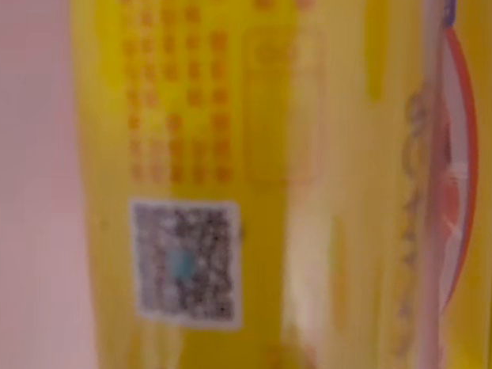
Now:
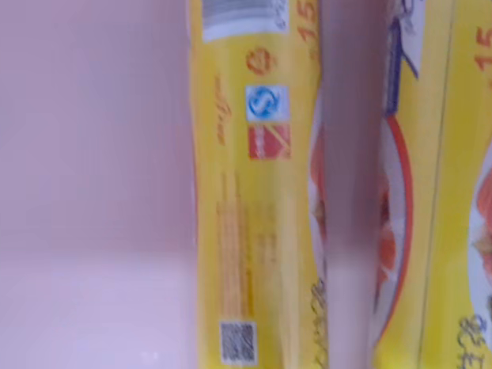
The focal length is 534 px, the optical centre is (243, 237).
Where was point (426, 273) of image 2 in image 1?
out of view
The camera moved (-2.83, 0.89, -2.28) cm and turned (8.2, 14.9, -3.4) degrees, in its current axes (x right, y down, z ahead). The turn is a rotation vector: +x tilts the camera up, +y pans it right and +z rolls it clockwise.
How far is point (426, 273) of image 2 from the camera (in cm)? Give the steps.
Same point in image 1: out of view, so can't triangulate
Estimated depth ≈ 15.3 cm
